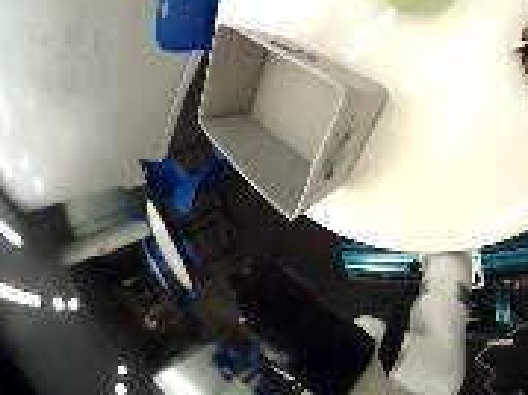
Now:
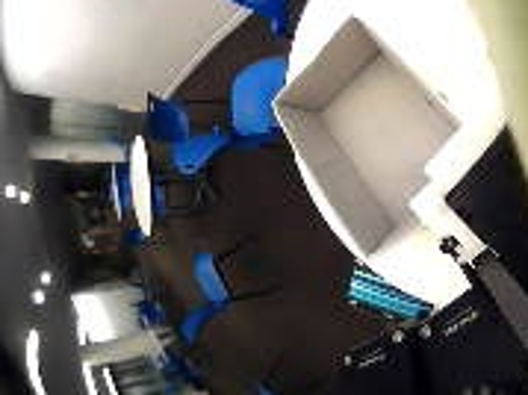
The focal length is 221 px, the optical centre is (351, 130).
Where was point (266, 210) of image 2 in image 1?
[283, 224]
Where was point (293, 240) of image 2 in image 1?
[316, 241]
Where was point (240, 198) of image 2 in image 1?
[258, 223]
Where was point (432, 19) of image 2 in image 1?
out of view
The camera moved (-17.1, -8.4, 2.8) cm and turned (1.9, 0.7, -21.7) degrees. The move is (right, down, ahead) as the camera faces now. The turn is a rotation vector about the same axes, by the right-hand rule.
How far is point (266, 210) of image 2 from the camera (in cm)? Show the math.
Same point in image 1: (283, 224)
Lens distortion: too large to triangulate
Estimated depth ≈ 176.4 cm
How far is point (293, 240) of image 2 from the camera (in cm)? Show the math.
Same point in image 1: (316, 241)
Lens distortion: too large to triangulate
Estimated depth ≈ 161.1 cm
